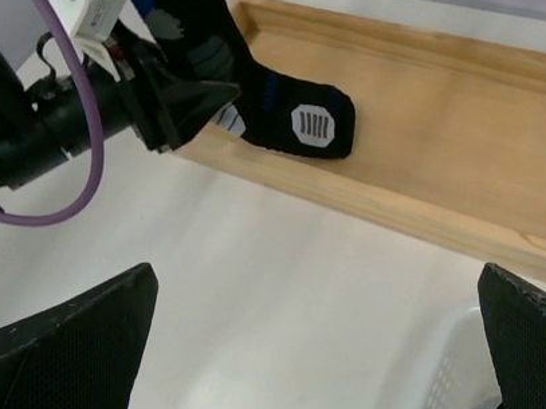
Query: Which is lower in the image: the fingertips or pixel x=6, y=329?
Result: pixel x=6, y=329
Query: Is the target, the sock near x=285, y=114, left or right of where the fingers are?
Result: left
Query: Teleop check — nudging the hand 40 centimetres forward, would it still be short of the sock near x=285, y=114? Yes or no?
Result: no
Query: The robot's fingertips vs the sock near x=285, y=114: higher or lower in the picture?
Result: lower
